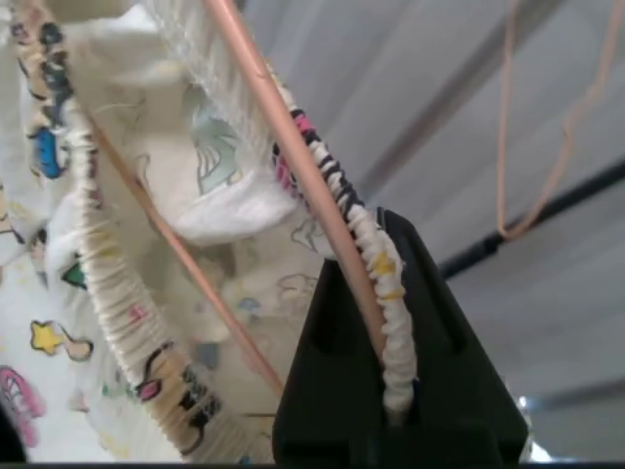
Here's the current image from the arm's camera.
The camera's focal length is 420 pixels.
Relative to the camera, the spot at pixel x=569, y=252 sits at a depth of 82.0 cm.
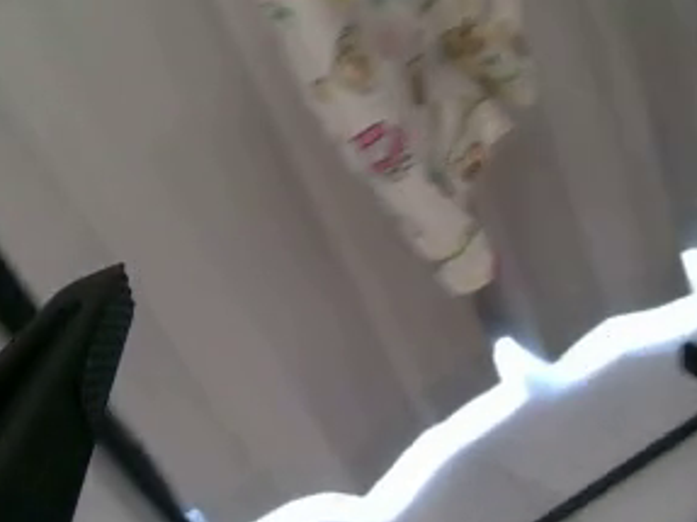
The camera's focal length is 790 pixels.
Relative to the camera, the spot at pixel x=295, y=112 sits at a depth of 99.7 cm.
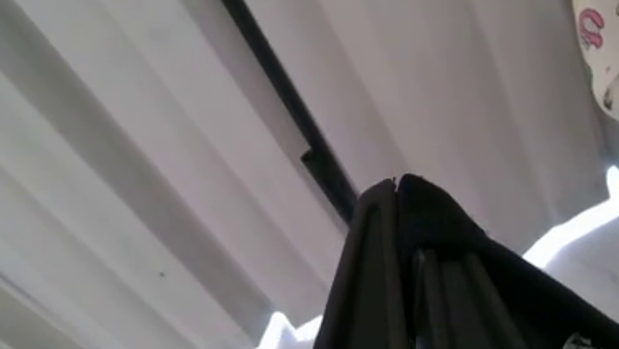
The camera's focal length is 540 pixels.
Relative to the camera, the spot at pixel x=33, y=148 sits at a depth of 104.0 cm.
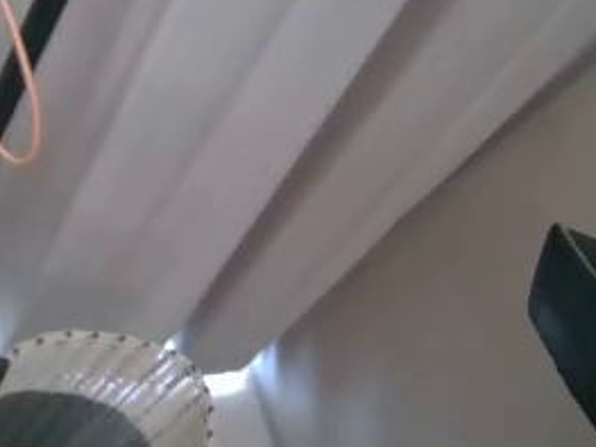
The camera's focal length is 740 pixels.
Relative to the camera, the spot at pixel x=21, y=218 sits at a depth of 103.7 cm.
